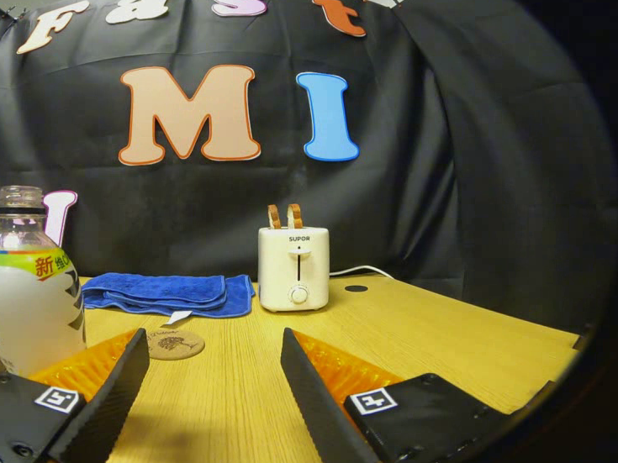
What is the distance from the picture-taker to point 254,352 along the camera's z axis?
318mm

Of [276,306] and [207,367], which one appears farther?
[276,306]

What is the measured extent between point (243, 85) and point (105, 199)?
1.704 feet

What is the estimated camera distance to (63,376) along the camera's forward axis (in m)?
0.061

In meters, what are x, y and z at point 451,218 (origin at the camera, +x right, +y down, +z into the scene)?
(0.462, -0.036, 0.770)

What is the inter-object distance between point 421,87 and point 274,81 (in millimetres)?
505

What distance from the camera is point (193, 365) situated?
0.867 ft

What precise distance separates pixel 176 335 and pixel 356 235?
544mm

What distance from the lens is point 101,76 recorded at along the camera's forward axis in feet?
1.573

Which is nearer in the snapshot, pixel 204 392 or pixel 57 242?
pixel 204 392

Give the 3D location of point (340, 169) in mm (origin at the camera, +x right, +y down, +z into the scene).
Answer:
(93, -186, 712)

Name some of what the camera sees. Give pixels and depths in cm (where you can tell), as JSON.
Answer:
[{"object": "coaster", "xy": [175, 344], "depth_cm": 30.6}, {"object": "bottle", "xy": [28, 297]}]

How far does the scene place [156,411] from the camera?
0.165 meters

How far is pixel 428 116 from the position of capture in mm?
738

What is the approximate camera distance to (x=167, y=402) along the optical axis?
0.184 m

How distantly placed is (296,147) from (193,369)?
61.1 cm

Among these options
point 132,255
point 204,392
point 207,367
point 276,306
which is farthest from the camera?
point 132,255

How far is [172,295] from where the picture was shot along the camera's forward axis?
46.3 centimetres
